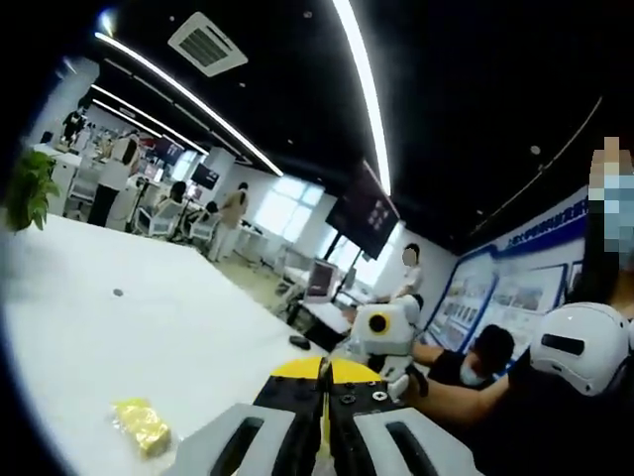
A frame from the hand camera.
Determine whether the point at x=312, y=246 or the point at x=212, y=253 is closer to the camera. point at x=212, y=253
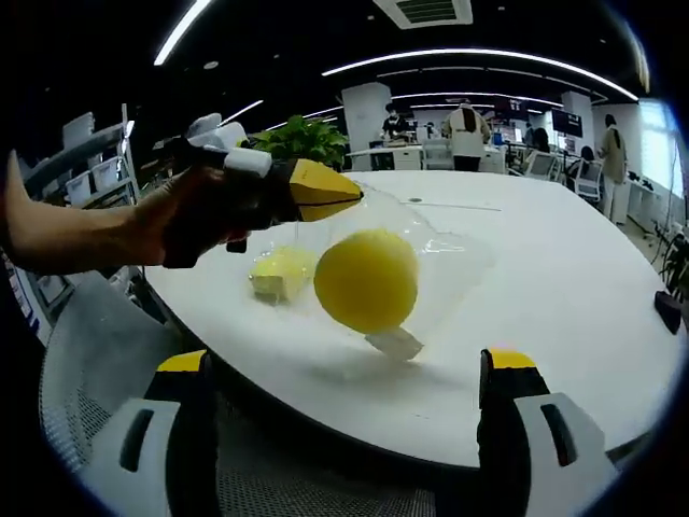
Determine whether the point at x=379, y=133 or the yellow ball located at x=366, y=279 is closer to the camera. yellow ball located at x=366, y=279
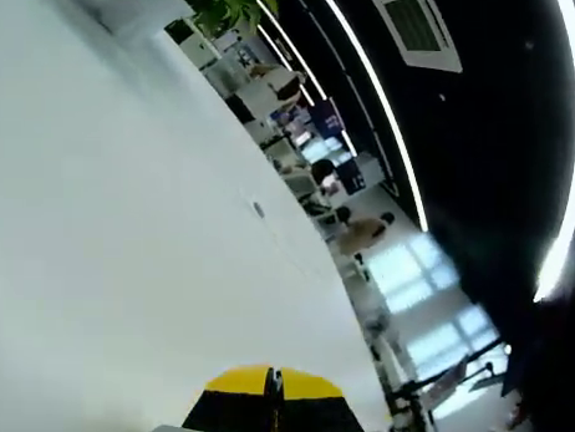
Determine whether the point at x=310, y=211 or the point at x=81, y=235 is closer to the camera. point at x=81, y=235
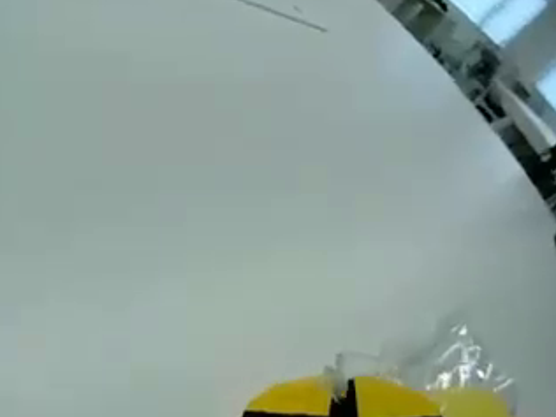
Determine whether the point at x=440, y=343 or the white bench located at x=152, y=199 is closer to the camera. white bench located at x=152, y=199
